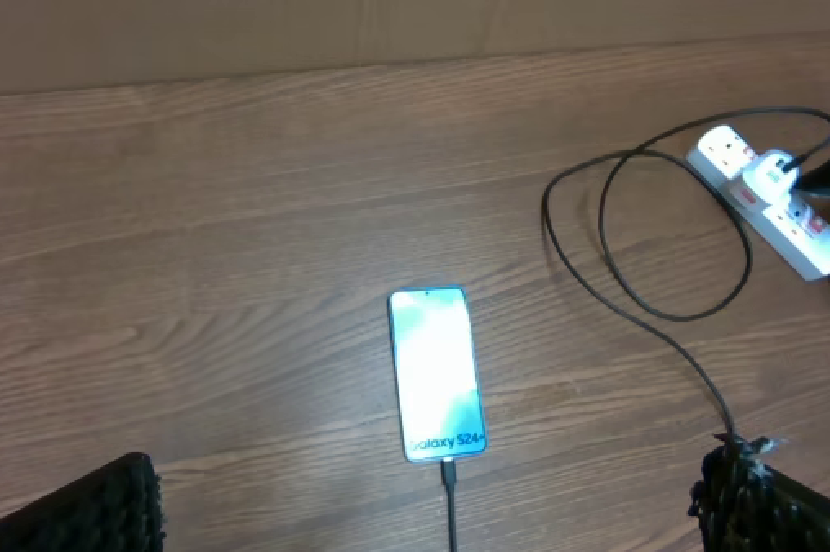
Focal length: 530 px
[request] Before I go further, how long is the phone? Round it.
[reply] Roughly 0.16 m
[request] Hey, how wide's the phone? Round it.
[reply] Roughly 0.08 m
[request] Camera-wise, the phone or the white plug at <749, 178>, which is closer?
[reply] The phone
